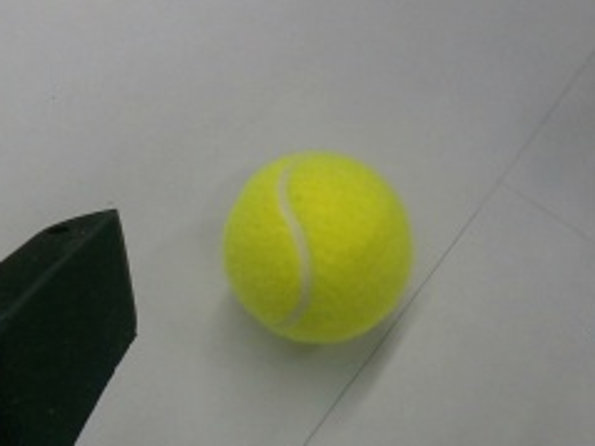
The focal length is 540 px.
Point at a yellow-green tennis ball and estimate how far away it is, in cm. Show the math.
Position in the image: (317, 230)
Endpoints: (318, 153), (318, 342)
Size in the image = 342 - 153 = 189 px
True size ≈ 6.2 cm
Depth = focal length × true size / size in the image = 540 × 6.2 / 189 = 17.7 cm
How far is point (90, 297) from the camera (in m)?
0.084
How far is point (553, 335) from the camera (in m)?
0.231
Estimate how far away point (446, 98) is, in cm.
29.2
